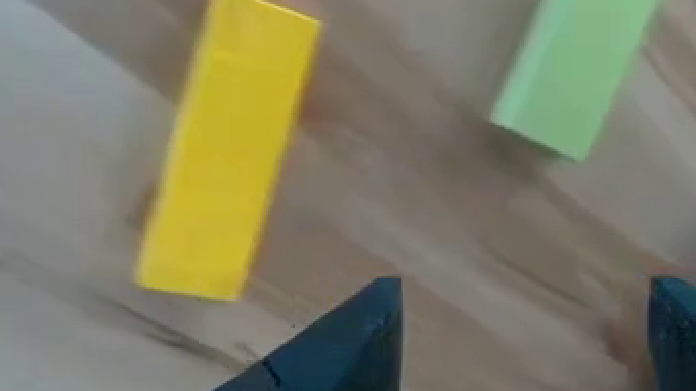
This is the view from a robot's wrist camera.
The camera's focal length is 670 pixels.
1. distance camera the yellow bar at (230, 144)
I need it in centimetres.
The yellow bar at (230, 144) lies at roughly 17.0 cm from the camera.
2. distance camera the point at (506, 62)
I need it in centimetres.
The point at (506, 62) lies at roughly 19.3 cm from the camera.
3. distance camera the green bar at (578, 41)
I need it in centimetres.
The green bar at (578, 41) lies at roughly 18.3 cm from the camera.
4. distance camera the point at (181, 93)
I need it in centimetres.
The point at (181, 93) lies at roughly 17.8 cm from the camera.
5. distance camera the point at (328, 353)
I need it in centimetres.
The point at (328, 353) lies at roughly 7.8 cm from the camera.
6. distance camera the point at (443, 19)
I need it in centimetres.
The point at (443, 19) lies at roughly 18.6 cm from the camera.
